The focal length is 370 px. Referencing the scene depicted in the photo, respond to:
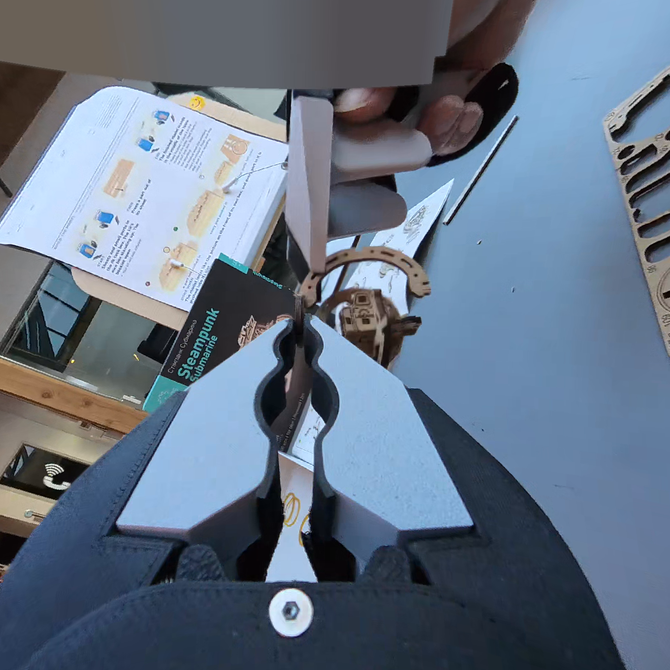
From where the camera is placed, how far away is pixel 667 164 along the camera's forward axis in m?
0.195

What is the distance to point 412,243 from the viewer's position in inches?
14.72

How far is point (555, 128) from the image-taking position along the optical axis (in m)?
0.281

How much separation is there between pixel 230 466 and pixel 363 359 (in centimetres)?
5.0

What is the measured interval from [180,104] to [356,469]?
2.107 ft

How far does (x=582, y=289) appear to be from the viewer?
7.90 inches

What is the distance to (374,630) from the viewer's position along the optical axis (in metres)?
0.047

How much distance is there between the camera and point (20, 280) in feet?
10.914

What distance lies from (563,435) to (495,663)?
15.1 cm

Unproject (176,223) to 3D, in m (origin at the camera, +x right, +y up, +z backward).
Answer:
(-0.224, 0.154, -0.506)

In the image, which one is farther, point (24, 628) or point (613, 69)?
point (613, 69)

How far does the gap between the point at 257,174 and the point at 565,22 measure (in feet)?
1.178

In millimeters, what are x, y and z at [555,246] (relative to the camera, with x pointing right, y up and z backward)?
(125, 50, -230)

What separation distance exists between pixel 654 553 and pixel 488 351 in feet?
0.404

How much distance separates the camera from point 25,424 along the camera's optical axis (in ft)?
11.461

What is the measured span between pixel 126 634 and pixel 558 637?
0.058 metres

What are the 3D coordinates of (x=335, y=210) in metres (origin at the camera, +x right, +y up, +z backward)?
(-0.002, 0.061, -0.187)

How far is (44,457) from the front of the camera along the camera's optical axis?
11.502 ft

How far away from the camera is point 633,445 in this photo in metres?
0.149

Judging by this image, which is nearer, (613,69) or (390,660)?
(390,660)
